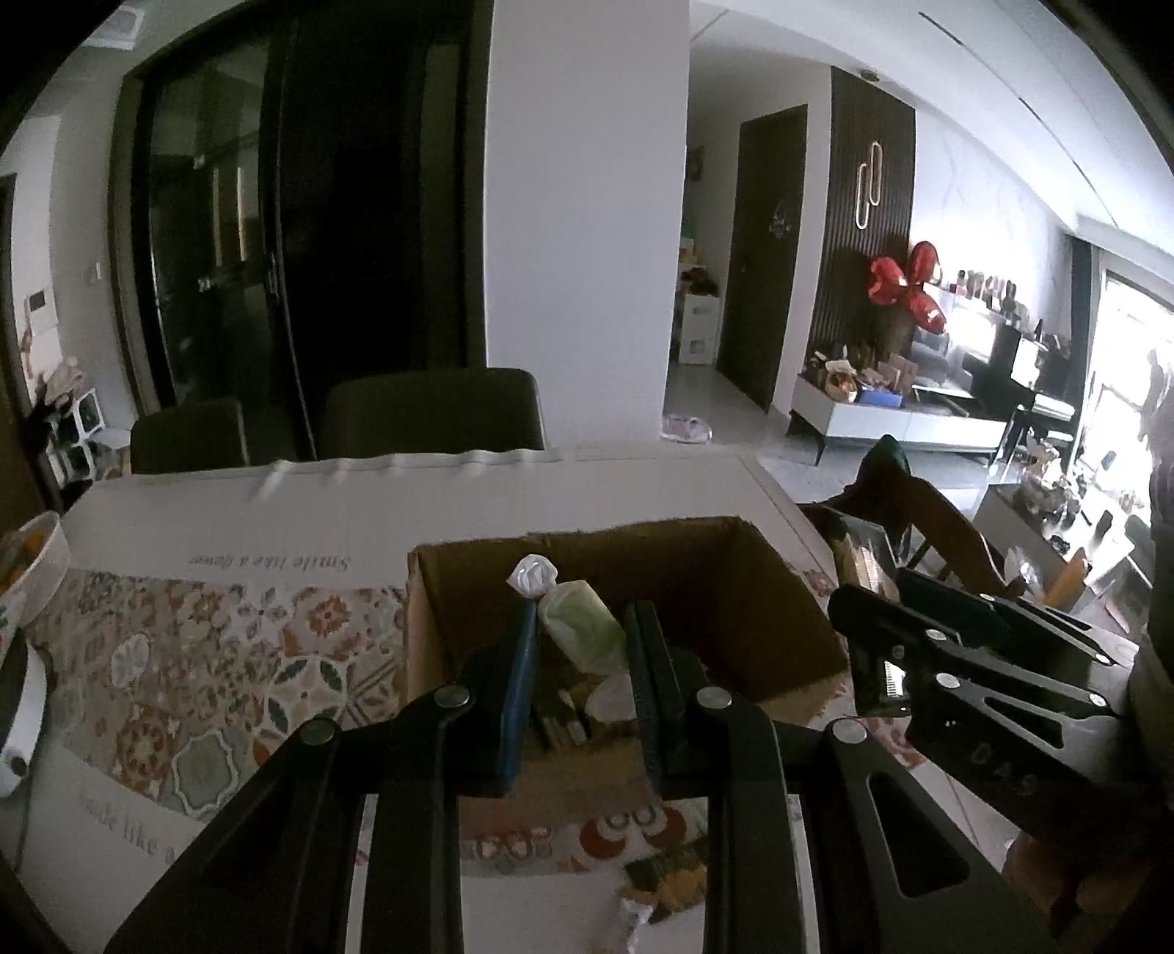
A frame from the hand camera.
**Question:** Does the cardboard box @ (727, 597) have to move farther from or closer to the camera to get to the pale green snack?
(A) closer (B) farther
**Answer:** A

**Question:** Is the pale green snack under 1.3 in across?
(A) No (B) Yes
**Answer:** B

